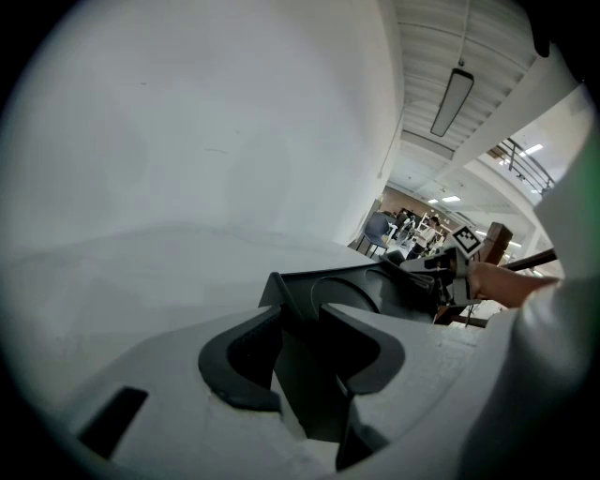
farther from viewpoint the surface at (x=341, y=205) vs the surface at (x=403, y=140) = The surface at (x=403, y=140)
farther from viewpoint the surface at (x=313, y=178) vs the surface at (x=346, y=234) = The surface at (x=346, y=234)
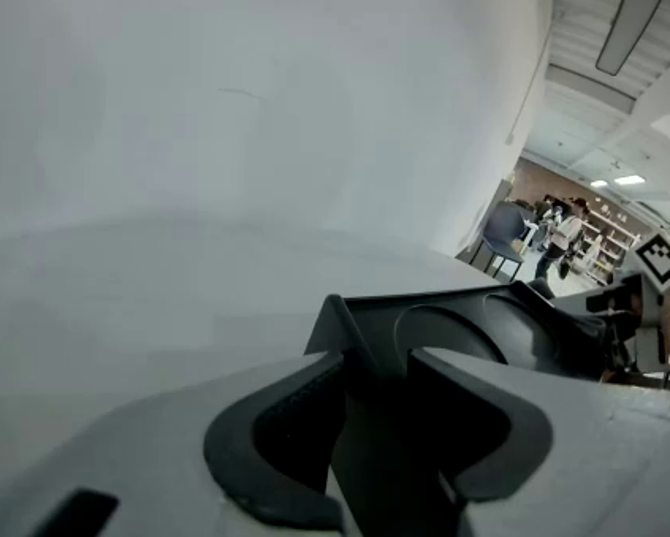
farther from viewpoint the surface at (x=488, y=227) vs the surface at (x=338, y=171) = The surface at (x=488, y=227)
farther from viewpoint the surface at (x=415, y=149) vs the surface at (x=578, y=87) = The surface at (x=578, y=87)
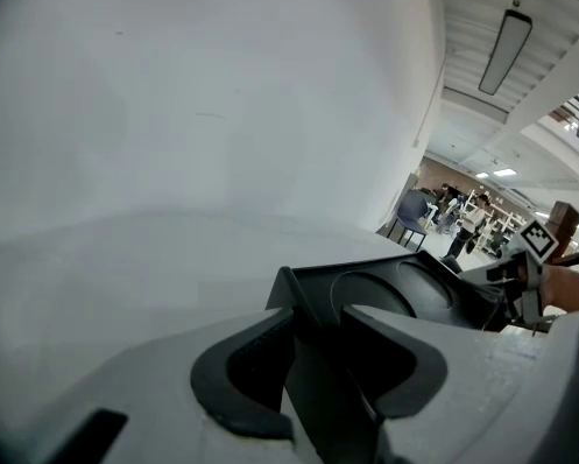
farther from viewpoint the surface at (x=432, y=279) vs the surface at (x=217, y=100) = The surface at (x=217, y=100)
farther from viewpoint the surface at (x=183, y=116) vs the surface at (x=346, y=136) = The surface at (x=346, y=136)
